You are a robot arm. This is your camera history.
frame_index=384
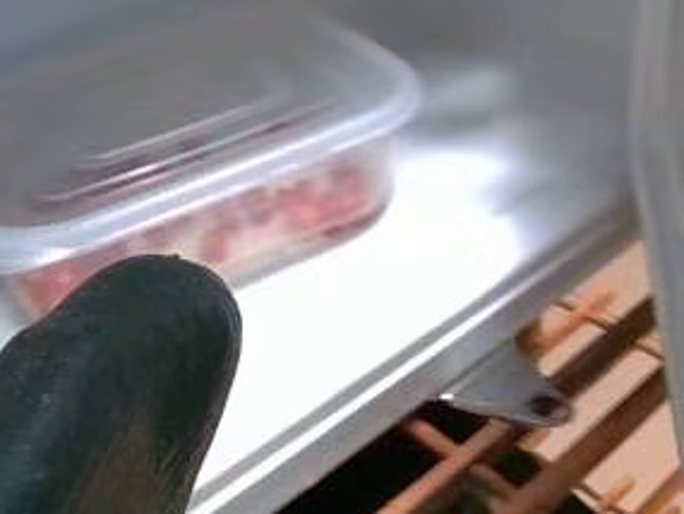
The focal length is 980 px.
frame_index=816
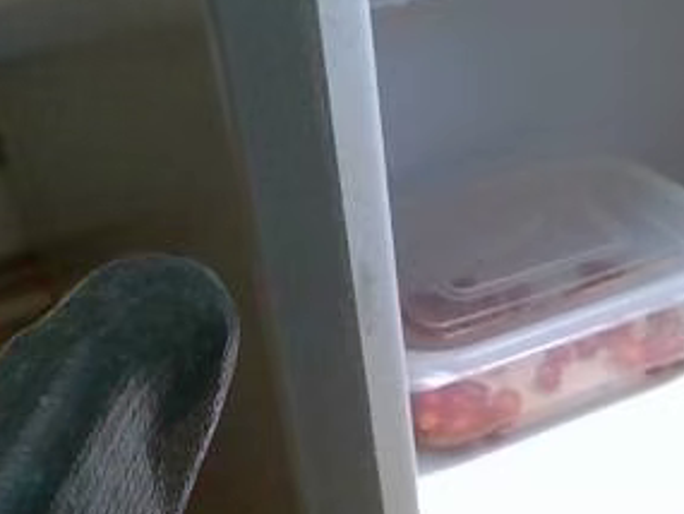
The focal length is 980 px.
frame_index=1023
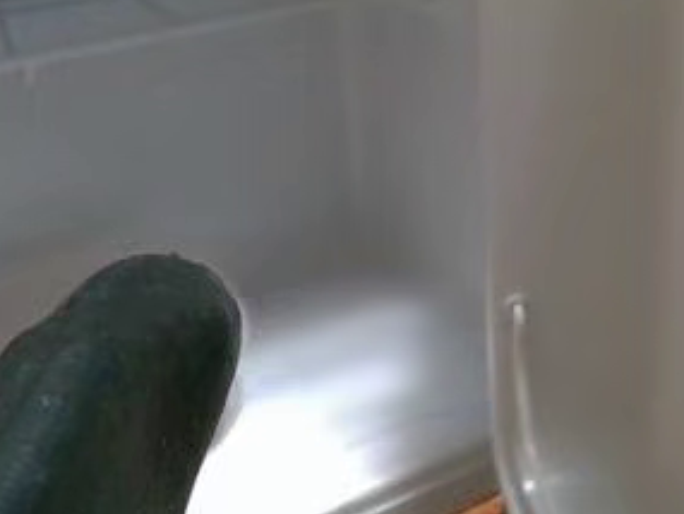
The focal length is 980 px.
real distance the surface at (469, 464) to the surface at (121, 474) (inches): 15
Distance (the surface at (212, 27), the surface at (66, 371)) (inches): 14
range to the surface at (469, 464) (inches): 18
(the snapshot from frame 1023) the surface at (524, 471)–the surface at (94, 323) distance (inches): 14
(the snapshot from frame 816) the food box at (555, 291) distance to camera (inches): 16
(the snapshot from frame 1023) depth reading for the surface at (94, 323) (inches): 3
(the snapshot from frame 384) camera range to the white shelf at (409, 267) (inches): 16
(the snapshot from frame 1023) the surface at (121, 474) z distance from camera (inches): 3
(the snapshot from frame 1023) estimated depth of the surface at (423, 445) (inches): 18
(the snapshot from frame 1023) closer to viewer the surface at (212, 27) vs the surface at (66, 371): surface at (66, 371)
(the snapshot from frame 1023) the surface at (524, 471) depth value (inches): 16
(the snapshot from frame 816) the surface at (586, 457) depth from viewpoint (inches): 16
